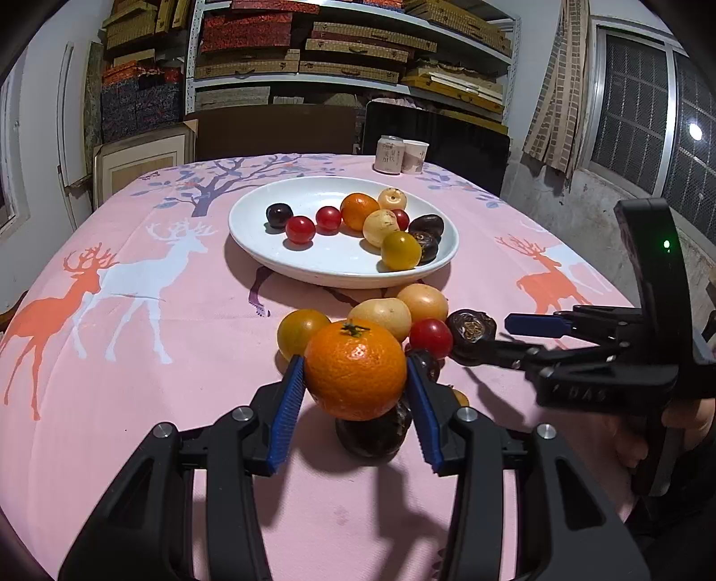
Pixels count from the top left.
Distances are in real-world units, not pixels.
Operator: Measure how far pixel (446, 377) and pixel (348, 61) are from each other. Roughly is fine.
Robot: around 1.53 metres
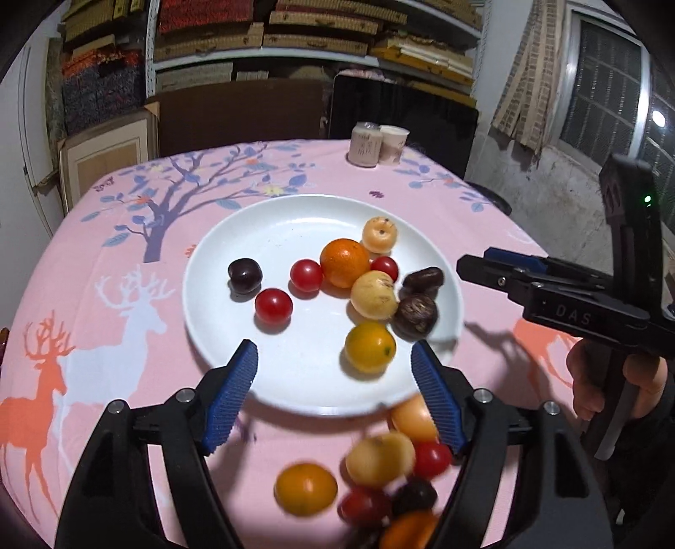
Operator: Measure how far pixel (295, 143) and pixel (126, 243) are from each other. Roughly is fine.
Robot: around 0.45 metres
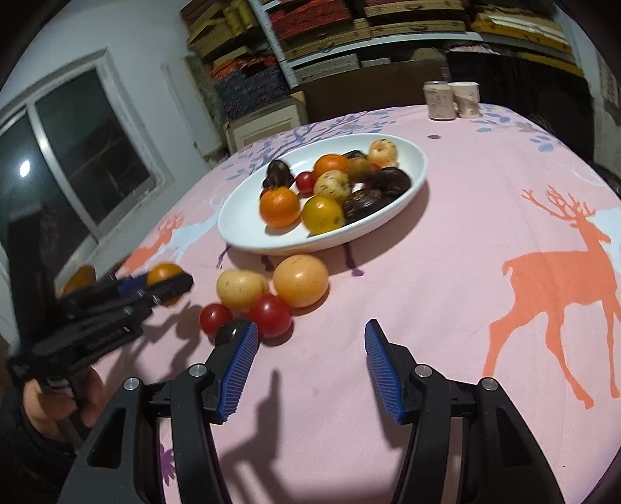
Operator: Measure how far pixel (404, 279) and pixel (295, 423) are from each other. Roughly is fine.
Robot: around 0.12 metres
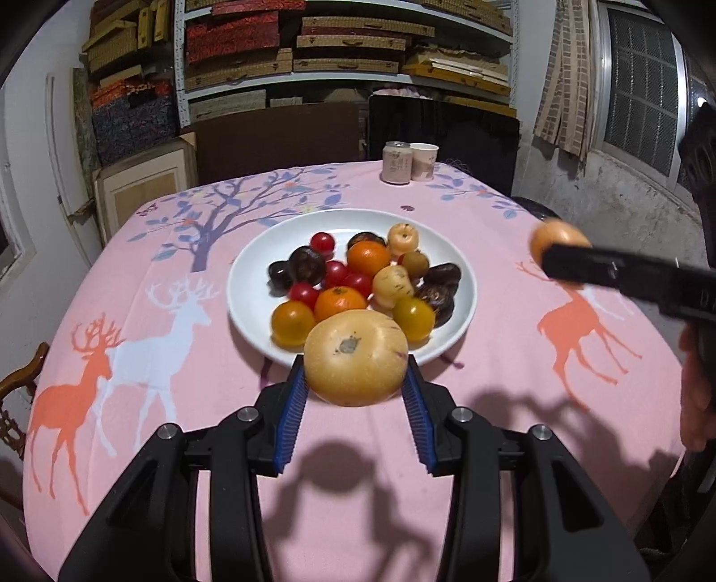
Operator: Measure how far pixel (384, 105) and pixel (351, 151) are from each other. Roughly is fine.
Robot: around 0.30 metres
